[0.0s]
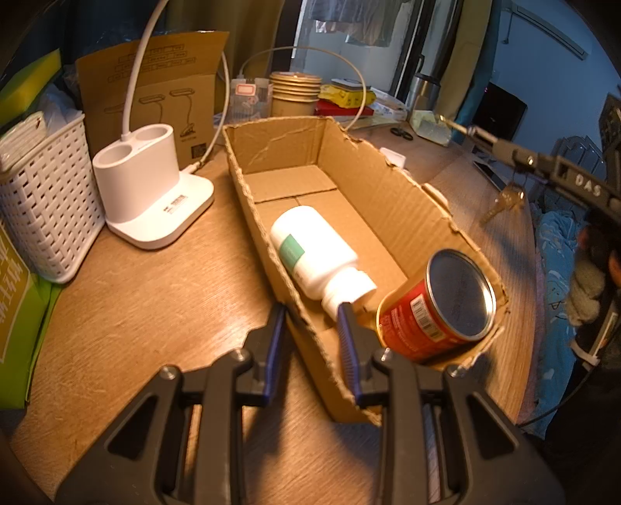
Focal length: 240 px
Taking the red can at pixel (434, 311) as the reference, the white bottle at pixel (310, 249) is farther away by 2 inches.
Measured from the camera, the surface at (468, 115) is 33 inches away.
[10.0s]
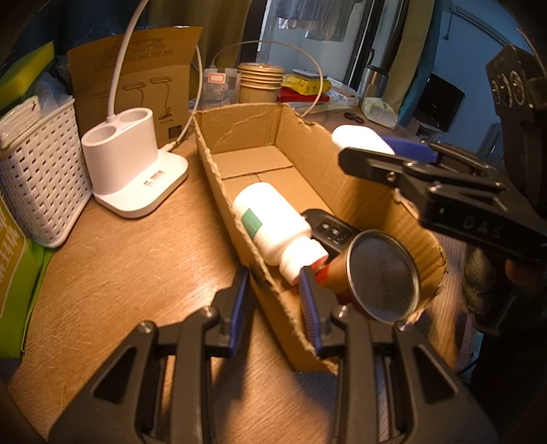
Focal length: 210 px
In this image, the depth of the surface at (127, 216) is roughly 6 inches.
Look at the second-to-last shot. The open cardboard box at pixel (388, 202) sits 8 inches from the camera.
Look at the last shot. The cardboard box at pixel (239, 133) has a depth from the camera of 10 inches.
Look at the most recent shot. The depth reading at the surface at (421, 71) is 28 inches.
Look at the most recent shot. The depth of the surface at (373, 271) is 4 inches.
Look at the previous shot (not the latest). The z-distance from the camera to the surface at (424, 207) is 7 inches.
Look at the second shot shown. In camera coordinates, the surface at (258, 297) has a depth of 5 inches.
